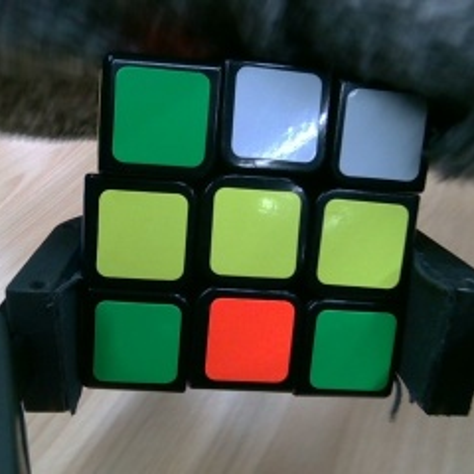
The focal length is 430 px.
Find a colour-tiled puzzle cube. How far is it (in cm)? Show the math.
Location: (251, 198)
Endpoints: (83, 219), (411, 237)
Span in pixels = √((411 - 83)² + (237 - 219)²) = 328 px
True span ≈ 6.2 cm
Distance from the camera = focal length × true span / span in pixels = 430 × 6.2 / 328 = 8.1 cm
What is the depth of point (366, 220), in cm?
8.0
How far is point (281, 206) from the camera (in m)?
0.080
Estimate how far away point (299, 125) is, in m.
0.078
